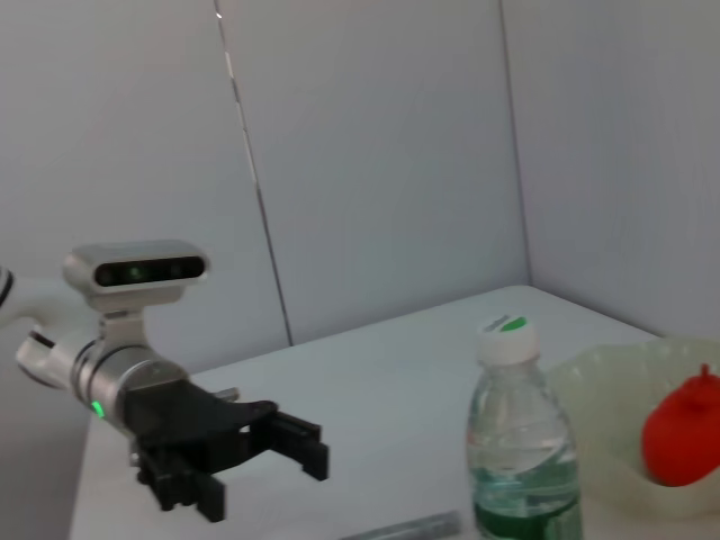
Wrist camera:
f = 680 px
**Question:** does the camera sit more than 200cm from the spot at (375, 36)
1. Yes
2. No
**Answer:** 2.

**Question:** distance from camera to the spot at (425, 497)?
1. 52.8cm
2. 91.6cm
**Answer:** 1.

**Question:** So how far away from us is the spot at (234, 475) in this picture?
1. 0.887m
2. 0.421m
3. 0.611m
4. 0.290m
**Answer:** 3.

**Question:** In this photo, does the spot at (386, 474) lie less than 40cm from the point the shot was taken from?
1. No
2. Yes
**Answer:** 1.

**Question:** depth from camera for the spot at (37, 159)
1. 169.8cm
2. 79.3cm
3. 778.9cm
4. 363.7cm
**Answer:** 2.

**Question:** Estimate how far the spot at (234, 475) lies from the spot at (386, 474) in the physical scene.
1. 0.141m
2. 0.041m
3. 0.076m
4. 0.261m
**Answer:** 1.

